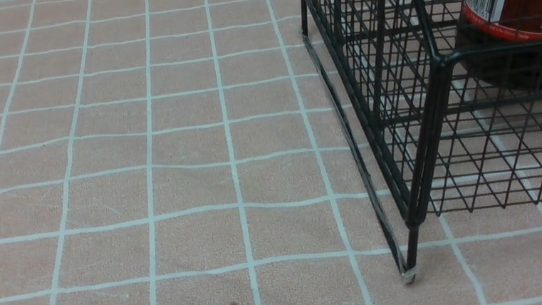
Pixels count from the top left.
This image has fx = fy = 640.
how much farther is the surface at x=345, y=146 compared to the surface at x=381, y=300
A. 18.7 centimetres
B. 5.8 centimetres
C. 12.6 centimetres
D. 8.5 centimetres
D
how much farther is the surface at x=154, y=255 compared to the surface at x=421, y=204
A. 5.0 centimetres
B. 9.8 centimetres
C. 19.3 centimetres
A
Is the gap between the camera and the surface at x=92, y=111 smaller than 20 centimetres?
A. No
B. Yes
A
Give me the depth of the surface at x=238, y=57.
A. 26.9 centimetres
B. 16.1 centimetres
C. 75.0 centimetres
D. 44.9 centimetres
D
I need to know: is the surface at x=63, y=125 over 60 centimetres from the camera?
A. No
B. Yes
A
